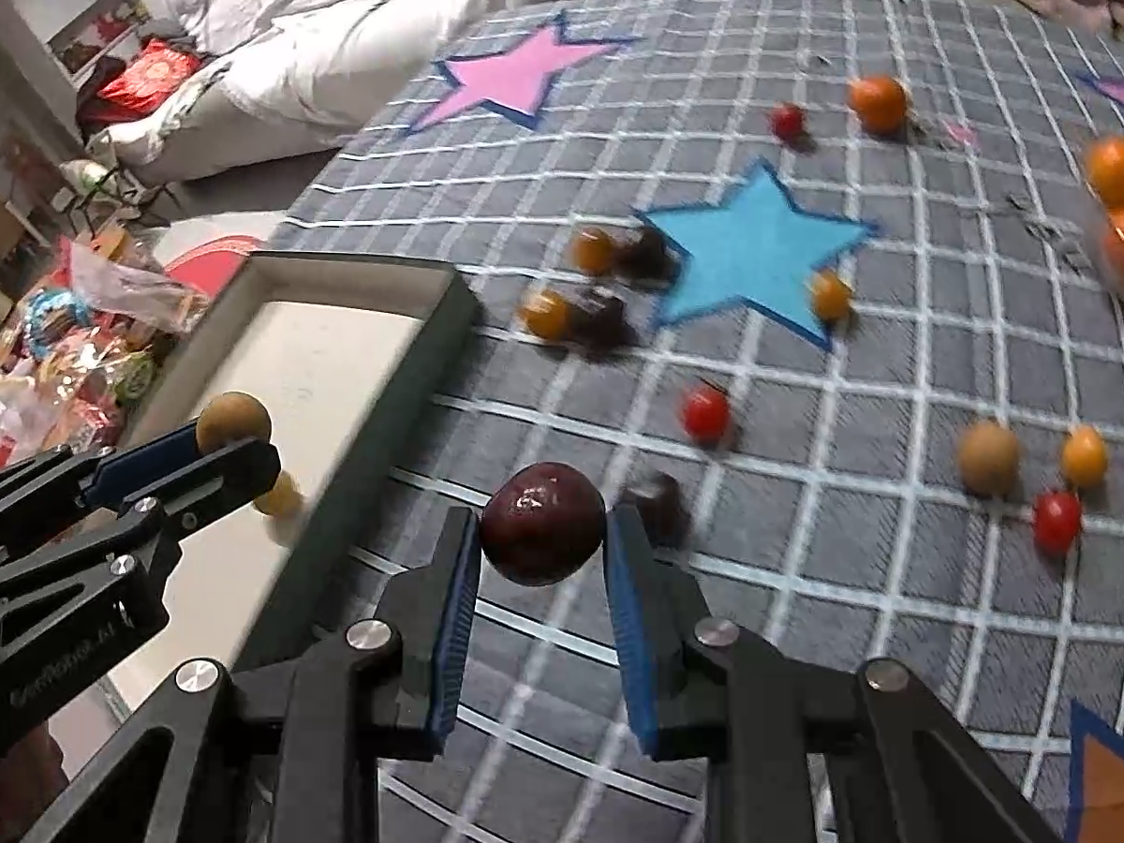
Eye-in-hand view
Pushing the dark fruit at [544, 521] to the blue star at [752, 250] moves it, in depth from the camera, farther
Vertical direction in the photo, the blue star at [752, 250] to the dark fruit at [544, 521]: down.
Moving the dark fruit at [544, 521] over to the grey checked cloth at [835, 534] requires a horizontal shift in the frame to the right.
